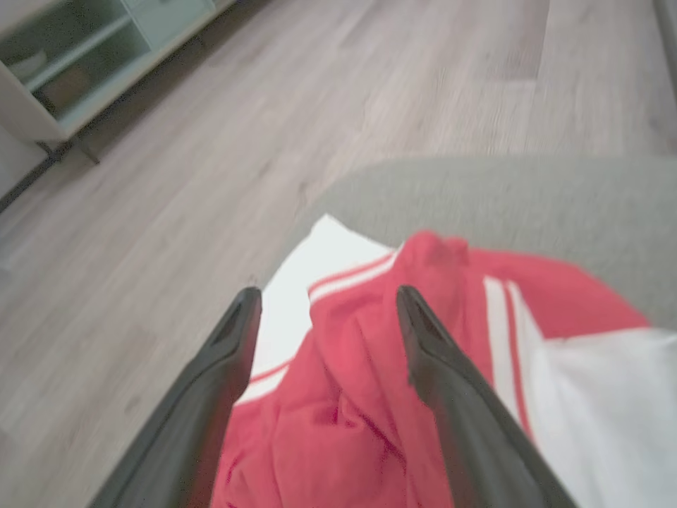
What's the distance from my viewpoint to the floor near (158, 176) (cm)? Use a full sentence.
Along the camera's viewing axis, the floor near (158, 176) is 115.3 centimetres out.

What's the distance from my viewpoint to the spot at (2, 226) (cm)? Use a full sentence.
Along the camera's viewing axis, the spot at (2, 226) is 126.4 centimetres out.

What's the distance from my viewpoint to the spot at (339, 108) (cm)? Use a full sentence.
Along the camera's viewing axis, the spot at (339, 108) is 108.8 centimetres out.

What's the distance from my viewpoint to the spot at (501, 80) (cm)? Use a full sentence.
Along the camera's viewing axis, the spot at (501, 80) is 95.0 centimetres out.

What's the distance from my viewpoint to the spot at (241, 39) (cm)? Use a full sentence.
Along the camera's viewing axis, the spot at (241, 39) is 177.5 centimetres out.

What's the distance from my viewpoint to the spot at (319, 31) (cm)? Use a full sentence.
Along the camera's viewing axis, the spot at (319, 31) is 152.8 centimetres out.

